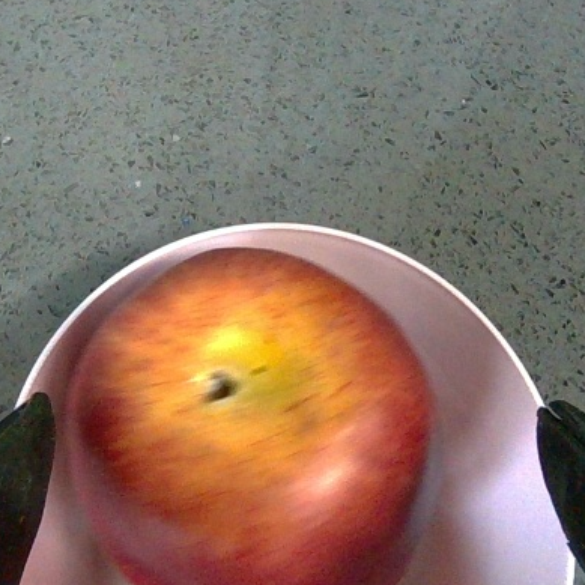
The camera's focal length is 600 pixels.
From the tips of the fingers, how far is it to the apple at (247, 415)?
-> 1.0 cm.
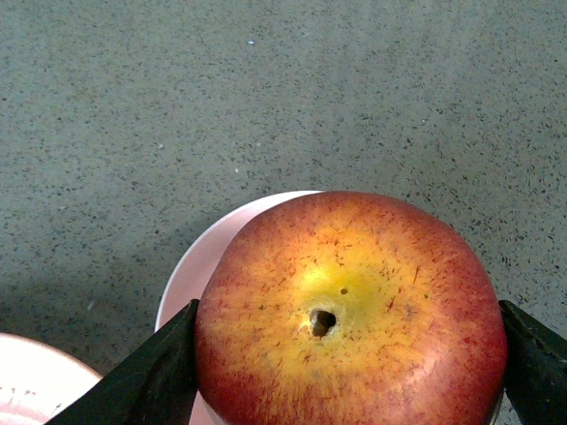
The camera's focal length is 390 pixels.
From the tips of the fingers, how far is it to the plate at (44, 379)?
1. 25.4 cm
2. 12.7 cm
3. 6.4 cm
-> 2
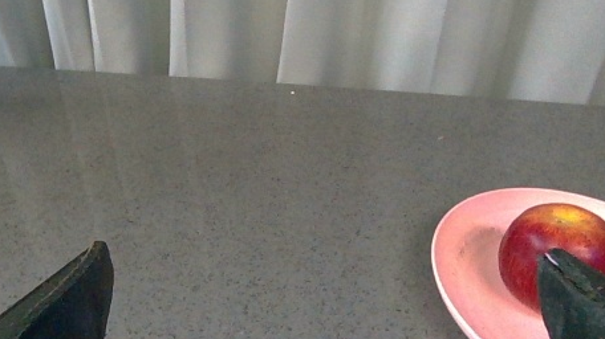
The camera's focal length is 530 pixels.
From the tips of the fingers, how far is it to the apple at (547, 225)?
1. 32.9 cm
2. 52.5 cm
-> 1
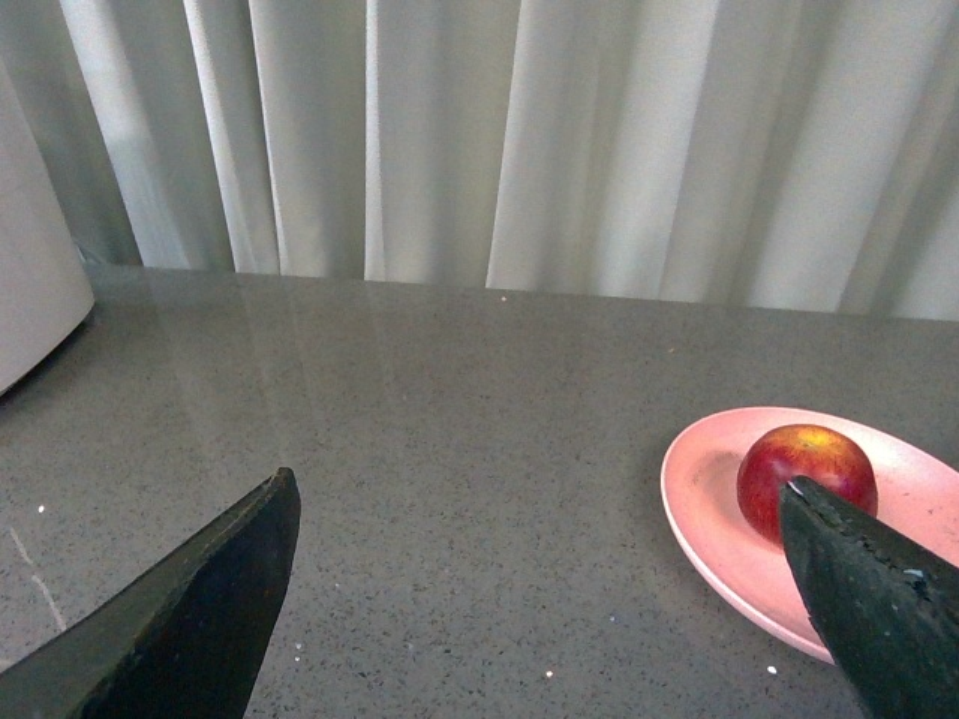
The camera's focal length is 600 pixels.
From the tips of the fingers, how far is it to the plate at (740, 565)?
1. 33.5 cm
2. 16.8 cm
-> 1
